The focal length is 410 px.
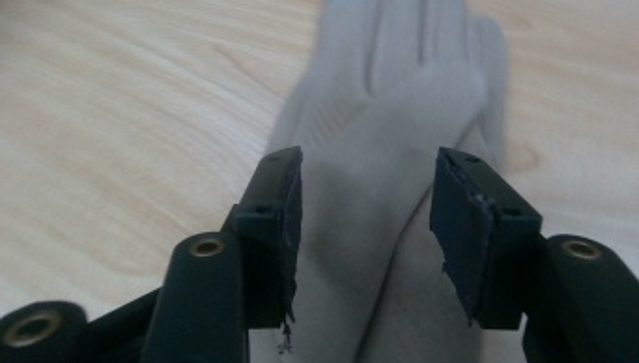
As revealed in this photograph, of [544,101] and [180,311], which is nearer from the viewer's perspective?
[180,311]

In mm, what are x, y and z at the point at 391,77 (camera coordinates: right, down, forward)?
(29, -41, 159)

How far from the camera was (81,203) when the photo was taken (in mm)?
154

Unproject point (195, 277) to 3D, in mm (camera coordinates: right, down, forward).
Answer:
(-19, 15, 63)

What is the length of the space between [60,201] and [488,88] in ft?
0.555

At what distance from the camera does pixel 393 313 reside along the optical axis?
0.346 feet

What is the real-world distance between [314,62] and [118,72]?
0.290 ft

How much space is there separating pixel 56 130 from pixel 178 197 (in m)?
0.067

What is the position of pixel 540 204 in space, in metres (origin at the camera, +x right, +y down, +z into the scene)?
(0.075, 0.008, 0.135)

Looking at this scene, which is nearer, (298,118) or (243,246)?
(243,246)

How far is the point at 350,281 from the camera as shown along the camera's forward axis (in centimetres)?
11.2

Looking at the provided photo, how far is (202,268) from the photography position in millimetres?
65

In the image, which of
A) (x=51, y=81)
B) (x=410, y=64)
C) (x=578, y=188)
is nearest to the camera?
(x=578, y=188)

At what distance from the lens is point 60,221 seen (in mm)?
152

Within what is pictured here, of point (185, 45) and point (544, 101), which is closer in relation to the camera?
point (544, 101)

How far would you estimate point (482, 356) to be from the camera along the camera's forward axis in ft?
0.359

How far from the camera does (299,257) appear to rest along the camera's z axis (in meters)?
0.120

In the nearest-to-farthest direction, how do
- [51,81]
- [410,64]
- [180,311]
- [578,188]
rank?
[180,311] → [578,188] → [410,64] → [51,81]

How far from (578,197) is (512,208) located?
8.2cm

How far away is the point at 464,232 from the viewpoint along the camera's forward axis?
0.083 m

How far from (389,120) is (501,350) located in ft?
0.265

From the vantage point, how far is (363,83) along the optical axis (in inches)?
6.27

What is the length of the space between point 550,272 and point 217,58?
0.156 m
